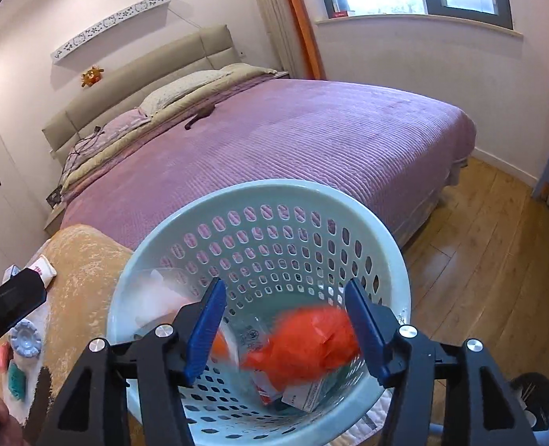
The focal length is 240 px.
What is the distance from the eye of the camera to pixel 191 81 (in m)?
1.452

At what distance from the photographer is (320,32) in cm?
158.1

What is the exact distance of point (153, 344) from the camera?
6.8cm

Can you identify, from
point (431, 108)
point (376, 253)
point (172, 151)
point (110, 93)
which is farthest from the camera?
point (110, 93)

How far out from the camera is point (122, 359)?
6.4 centimetres

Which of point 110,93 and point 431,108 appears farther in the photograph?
point 110,93

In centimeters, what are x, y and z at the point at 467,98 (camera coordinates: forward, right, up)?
(96.4, 113.8, 75.4)

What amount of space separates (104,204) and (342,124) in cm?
98.7

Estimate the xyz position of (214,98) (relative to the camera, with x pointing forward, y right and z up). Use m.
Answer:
(1.443, -0.409, 0.830)

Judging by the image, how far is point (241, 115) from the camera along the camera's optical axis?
1.054 meters

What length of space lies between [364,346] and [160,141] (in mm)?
1425

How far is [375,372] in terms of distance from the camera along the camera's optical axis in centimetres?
6.8

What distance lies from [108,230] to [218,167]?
1.445ft

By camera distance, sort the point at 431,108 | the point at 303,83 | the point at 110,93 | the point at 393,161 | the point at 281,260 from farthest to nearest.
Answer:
the point at 110,93 → the point at 303,83 → the point at 431,108 → the point at 393,161 → the point at 281,260

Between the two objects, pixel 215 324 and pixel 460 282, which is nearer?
pixel 215 324

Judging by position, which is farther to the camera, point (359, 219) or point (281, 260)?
point (281, 260)

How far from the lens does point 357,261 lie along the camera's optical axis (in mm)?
222

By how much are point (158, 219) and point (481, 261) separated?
1178mm

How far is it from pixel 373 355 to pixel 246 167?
63.5 cm

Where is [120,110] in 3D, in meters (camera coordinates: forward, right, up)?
(1.517, -1.250, 0.898)

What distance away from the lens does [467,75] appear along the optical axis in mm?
866

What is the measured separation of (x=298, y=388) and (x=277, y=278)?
0.169 m

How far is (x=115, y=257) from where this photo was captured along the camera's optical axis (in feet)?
0.847
